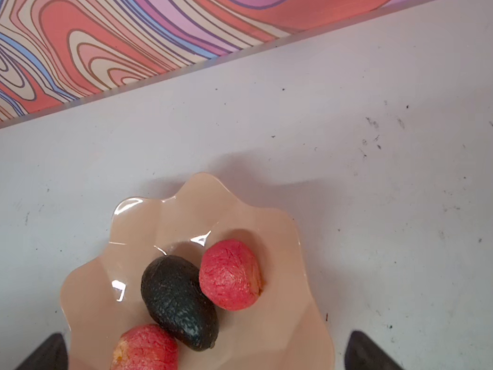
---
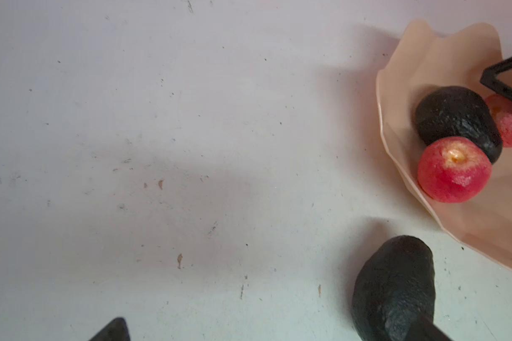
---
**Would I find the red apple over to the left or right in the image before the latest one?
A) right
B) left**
B)

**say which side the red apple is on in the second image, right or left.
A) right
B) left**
A)

